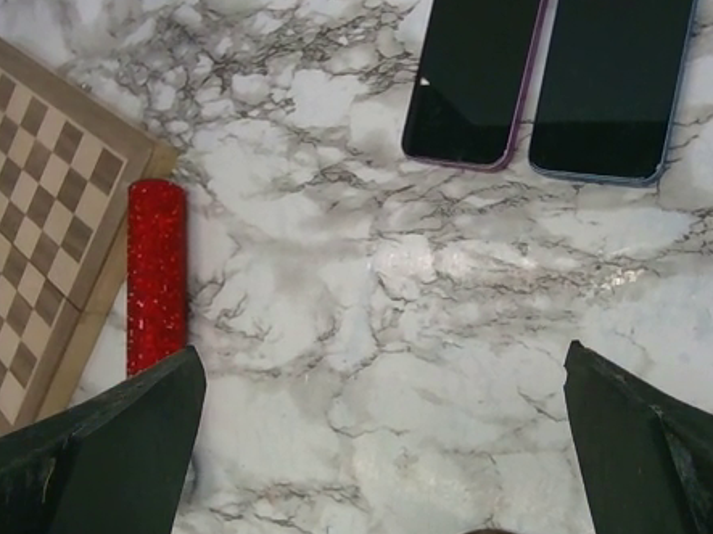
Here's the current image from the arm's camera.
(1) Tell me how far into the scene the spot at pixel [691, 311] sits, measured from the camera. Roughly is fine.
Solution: 29 cm
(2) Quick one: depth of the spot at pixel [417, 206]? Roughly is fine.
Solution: 38 cm
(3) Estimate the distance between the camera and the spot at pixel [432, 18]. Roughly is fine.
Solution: 38 cm
